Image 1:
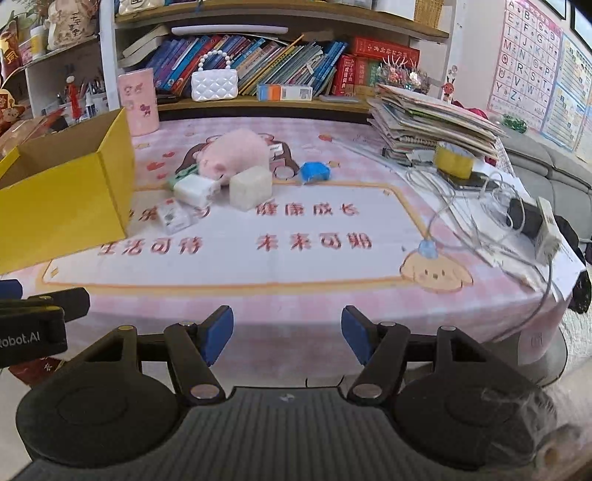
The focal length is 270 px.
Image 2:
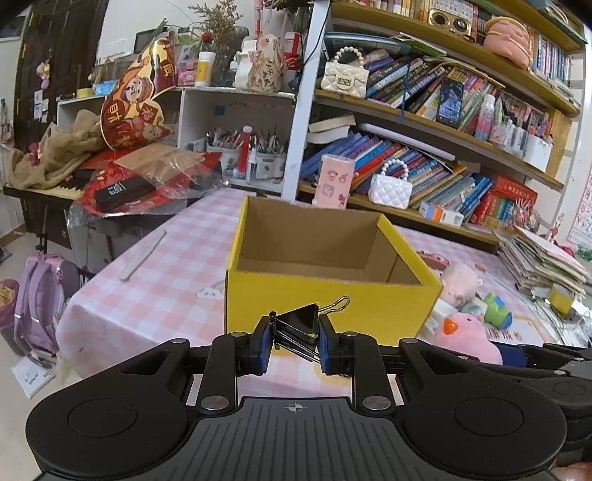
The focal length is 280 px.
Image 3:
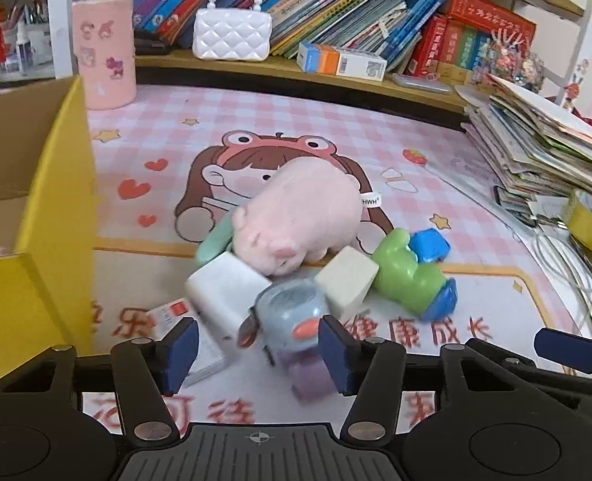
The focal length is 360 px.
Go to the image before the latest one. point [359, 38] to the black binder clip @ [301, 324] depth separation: 0.455 meters
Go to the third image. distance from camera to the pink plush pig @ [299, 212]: 0.263 meters
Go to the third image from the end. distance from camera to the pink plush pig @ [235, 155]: 0.375 meters
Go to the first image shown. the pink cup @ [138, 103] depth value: 0.535 meters
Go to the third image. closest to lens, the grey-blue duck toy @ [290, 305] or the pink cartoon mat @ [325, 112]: the grey-blue duck toy
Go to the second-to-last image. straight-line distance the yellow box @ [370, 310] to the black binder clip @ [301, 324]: 0.196 meters
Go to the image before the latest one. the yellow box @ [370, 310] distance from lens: 0.311 meters
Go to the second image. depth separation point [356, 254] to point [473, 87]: 0.101 meters
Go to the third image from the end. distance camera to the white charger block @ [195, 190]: 0.352 meters
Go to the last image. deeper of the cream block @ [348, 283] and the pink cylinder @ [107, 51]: the pink cylinder
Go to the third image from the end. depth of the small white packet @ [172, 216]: 0.326 meters
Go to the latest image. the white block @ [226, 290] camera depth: 0.243 meters
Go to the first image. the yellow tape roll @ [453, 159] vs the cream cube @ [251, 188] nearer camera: the cream cube
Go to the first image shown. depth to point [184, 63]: 0.641 meters
